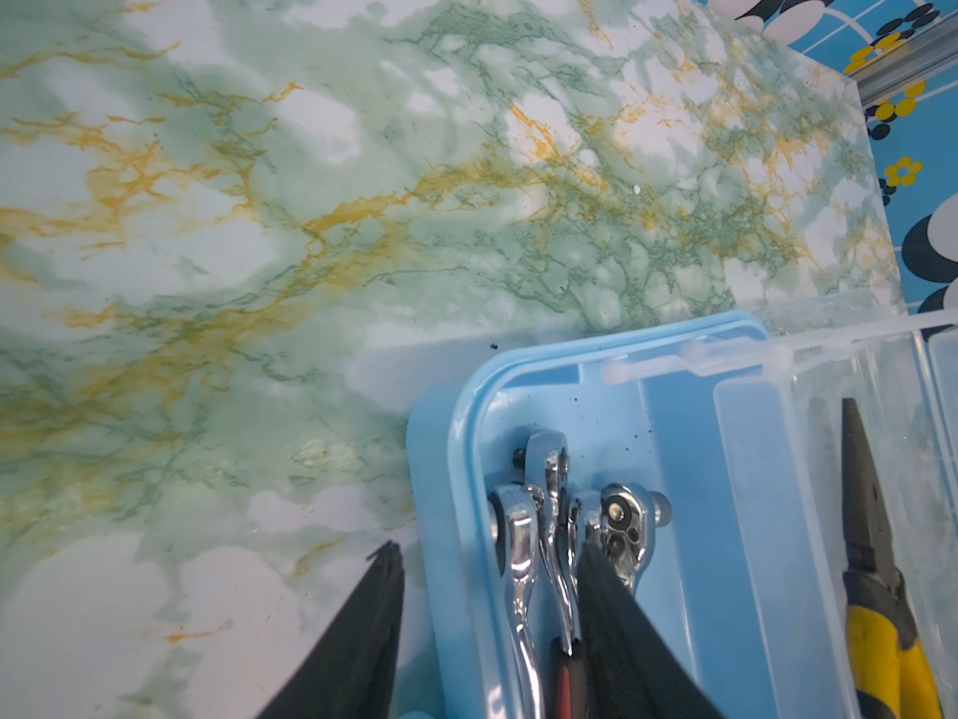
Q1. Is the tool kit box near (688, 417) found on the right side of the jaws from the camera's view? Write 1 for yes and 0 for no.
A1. 1

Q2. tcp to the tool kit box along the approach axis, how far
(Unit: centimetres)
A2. 10.6 centimeters

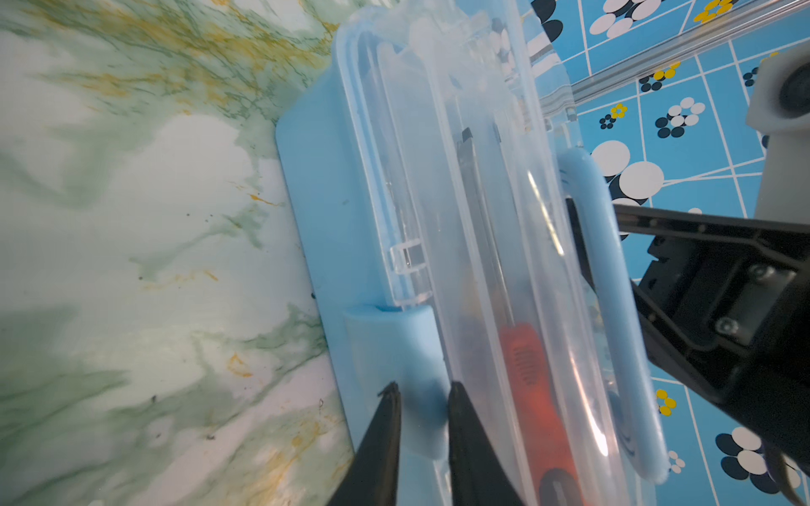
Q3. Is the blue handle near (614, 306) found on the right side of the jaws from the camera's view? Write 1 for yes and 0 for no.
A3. 1

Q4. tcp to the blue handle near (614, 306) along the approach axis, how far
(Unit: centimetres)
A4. 1.1 centimeters

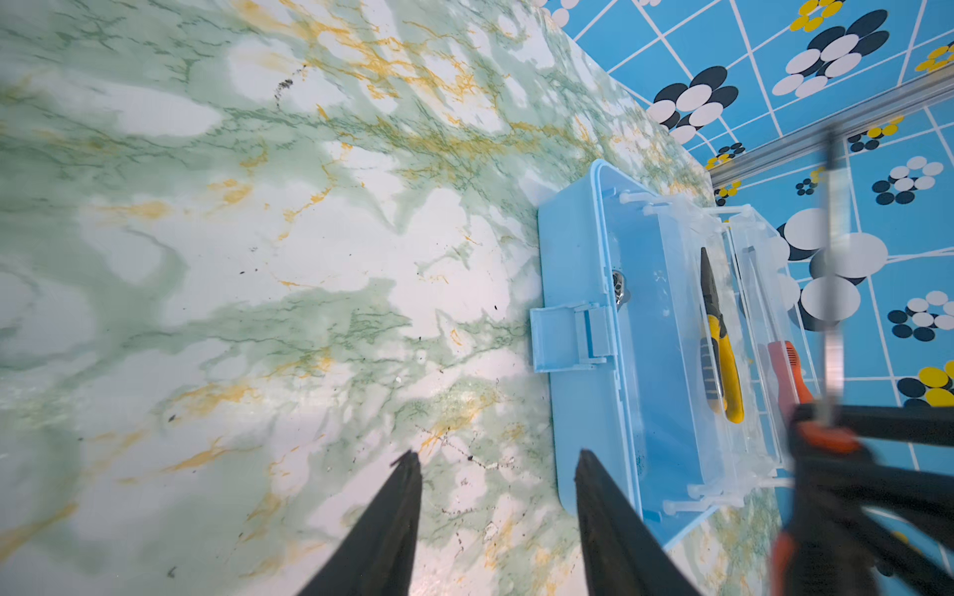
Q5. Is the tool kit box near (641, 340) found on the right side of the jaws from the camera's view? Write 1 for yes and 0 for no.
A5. 1

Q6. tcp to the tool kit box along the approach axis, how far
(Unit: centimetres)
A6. 23.6 centimeters

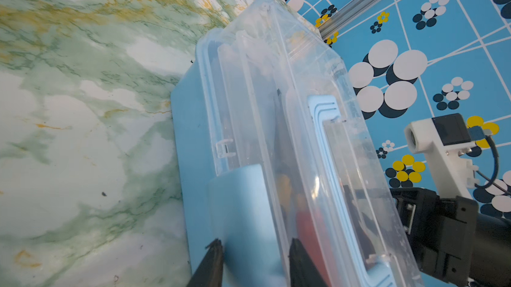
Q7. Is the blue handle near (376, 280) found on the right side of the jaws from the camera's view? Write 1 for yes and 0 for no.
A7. 1

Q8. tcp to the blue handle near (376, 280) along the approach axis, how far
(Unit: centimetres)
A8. 0.6 centimeters

